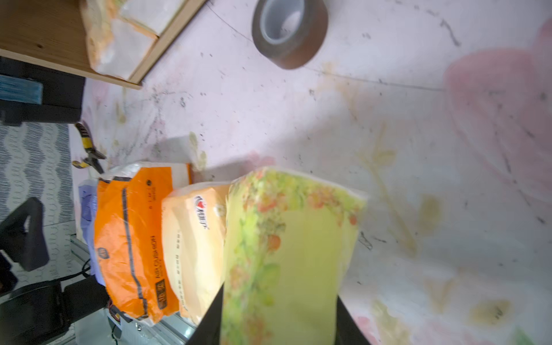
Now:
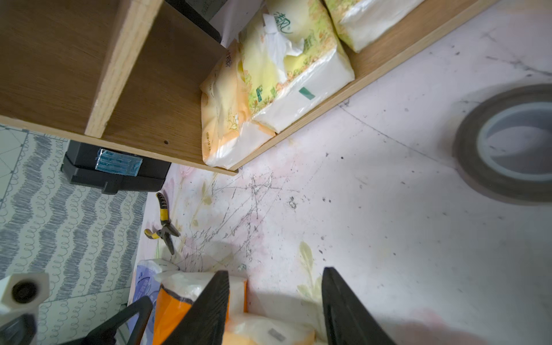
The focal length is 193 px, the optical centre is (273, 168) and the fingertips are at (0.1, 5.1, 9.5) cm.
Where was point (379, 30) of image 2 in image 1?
out of view
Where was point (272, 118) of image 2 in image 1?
[140, 15]
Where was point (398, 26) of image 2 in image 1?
out of view
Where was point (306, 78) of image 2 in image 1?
out of view
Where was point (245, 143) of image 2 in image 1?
[127, 46]
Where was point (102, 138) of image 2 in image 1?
out of view
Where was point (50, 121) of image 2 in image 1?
out of view
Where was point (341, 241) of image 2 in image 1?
[212, 123]
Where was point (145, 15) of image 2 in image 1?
out of view
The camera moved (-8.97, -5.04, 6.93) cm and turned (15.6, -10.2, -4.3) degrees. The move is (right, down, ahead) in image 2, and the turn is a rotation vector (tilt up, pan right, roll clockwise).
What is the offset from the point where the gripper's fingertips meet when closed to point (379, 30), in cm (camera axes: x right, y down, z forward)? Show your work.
In image 1: out of view, so can't triangulate
Estimated depth ≈ 15.7 cm
Right of the camera ≈ 8.7 cm
Down from the camera ≈ -10.5 cm
From the fingertips = (right, down, depth) - fingertips = (8.7, -10.5, 15.7) - (0.1, 5.1, 9.5) = (8.6, -15.6, 6.2) cm
Between the fingers? no
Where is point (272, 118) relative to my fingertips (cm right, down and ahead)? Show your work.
In image 1: (140, 15)
Lens distortion: small
Without the rotation = (140, 15) rotated by (-15.6, 10.2, 4.3) degrees = (208, 89)
Disparity in x = 208 - 272 = -64 px
Pixels from centre = 208 - 273 = -65 px
Depth = (focal length · move right - pixels from centre · move ahead) / disparity = (193 · (-8.97) - (-65) · 6.93) / (-64) = (-1731.21 - (-450.45)) / (-64) = -1280.76 / (-64) = 20.0 cm
Right of the camera ≈ -0.1 cm
Down from the camera ≈ -4.9 cm
From the fingertips = (right, down, depth) - fingertips = (-0.1, -4.9, 20.0) - (0.1, 5.1, 9.5) = (-0.2, -10.0, 10.5) cm
Between the fingers? no
